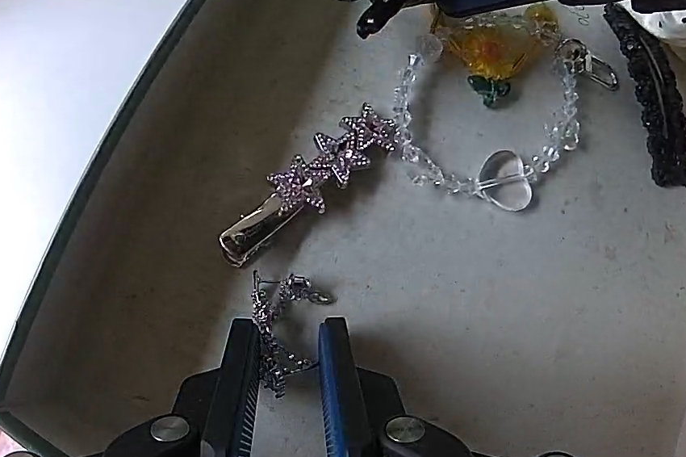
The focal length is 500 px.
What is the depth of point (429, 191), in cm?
14.3
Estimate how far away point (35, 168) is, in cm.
75.1
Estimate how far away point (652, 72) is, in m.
0.156
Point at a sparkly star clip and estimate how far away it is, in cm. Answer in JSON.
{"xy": [345, 154], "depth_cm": 13.9}
